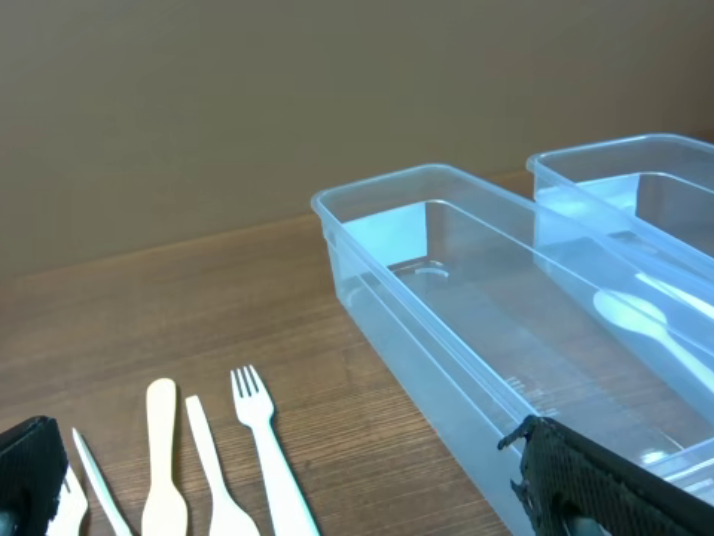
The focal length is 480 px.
what move in the camera's directions, left/right, up/down and forward/back, gets the white fork at (283, 501) to where the white plastic utensil at (226, 512) is? Answer in centimeters. left by 3.3 / down by 0.6 / back by 0.1
Hey, the place where the white fork at (283, 501) is: how would the container at (518, 326) have to move to get there, in the camera's left/right, up/down and forward/back? Answer in centimeters. left by 18.3 / down by 8.9 / back by 10.0
